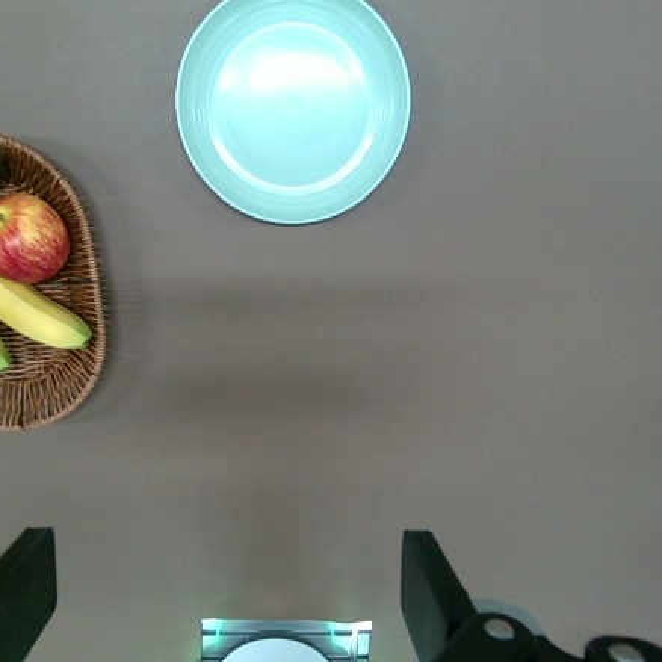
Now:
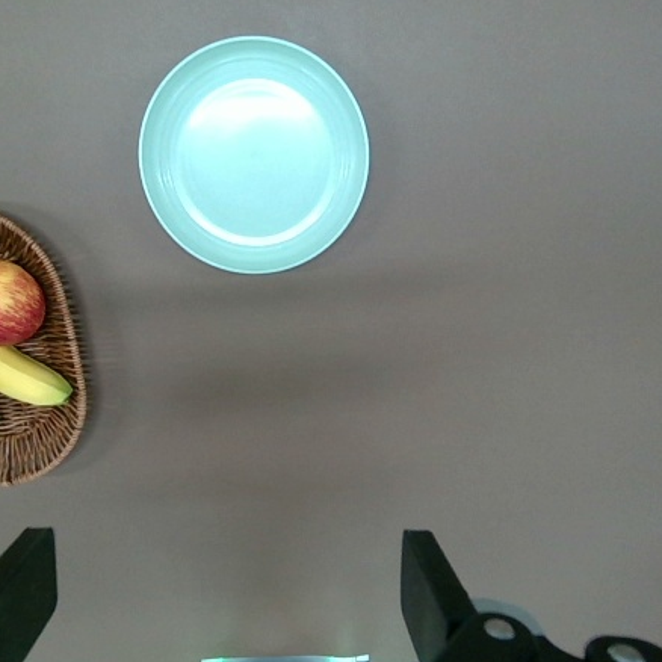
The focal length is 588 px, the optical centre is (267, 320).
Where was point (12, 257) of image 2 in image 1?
[38, 194]
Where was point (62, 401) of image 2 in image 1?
[81, 344]
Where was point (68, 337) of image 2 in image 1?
[91, 279]
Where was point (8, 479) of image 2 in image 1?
[19, 424]
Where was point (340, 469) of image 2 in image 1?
[357, 431]
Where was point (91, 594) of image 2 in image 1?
[95, 548]
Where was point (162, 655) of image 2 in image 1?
[163, 613]
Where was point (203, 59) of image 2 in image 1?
out of view
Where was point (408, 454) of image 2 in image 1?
[426, 418]
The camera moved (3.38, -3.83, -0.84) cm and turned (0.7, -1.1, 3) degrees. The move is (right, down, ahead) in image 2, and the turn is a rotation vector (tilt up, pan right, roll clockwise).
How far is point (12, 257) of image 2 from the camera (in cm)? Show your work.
Match in image 1: (38, 194)
Lens distortion: small
Without the rotation = (38, 194) rotated by (-0.7, 1.1, -3) degrees = (45, 214)
Parallax in y = 214 - 257 = -43 px
Pixels from centre = 214 - 320 = -106 px
Depth = (focal length · move down - pixels from centre · move ahead) / parallax = (588 · (-3.83) - (-106) · (-0.84)) / (-43) = (-2252.04 - 89.04) / (-43) = -2341.08 / (-43) = 54.4 cm
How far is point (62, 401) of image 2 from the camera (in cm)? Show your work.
Match in image 1: (81, 344)
Lens distortion: small
Without the rotation = (81, 344) rotated by (-0.7, 1.1, -3) degrees = (95, 360)
Parallax in y = 360 - 401 = -41 px
Pixels from centre = 360 - 320 = 40 px
Depth = (focal length · move down - pixels from centre · move ahead) / parallax = (588 · (-3.83) - 40 · (-0.84)) / (-41) = (-2252.04 - (-33.6)) / (-41) = -2218.44 / (-41) = 54.1 cm
